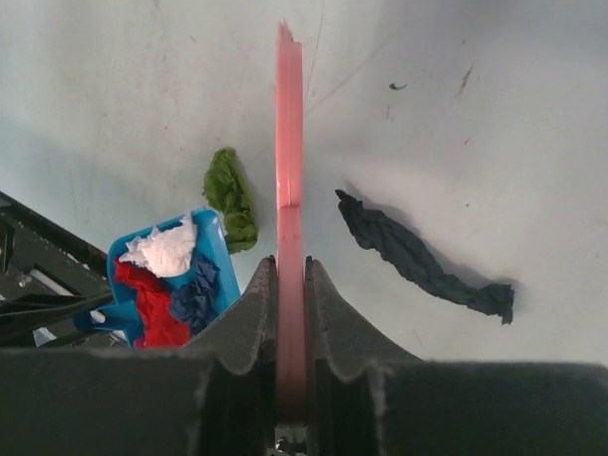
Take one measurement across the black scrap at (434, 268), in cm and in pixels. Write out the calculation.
Real span ≈ 13.6 cm
Edges: (343, 216), (512, 313)
Span in the image = √((512 − 343)² + (313 − 216)²) = 195 px
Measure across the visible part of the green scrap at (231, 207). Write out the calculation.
Real span ≈ 8.8 cm
Edges: (213, 156), (247, 249)
Span in the image = √((247 − 213)² + (249 − 156)²) = 99 px
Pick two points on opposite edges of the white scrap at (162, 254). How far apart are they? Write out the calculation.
Real span ≈ 3.1 cm
Edges: (153, 231), (172, 276)
Span in the image = √((172 − 153)² + (276 − 231)²) = 49 px
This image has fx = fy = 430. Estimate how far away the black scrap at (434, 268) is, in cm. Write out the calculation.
Depth = focal length × real span ÷ span in the image = 430 × 13.6 ÷ 195 = 30.0 cm
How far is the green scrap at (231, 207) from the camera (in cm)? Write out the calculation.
Depth = focal length × real span ÷ span in the image = 430 × 8.8 ÷ 99 = 38.2 cm
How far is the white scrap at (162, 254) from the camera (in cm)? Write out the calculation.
Depth = focal length × real span ÷ span in the image = 430 × 3.1 ÷ 49 = 27.2 cm
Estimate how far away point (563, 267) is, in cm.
28.0
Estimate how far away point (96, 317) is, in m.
0.344
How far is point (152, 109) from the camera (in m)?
0.410
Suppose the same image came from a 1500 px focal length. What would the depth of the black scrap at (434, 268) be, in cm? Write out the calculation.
Depth = focal length × real span ÷ span in the image = 1500 × 13.6 ÷ 195 = 104.6 cm
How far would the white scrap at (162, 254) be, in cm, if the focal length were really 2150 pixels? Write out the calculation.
Depth = focal length × real span ÷ span in the image = 2150 × 3.1 ÷ 49 = 136.0 cm
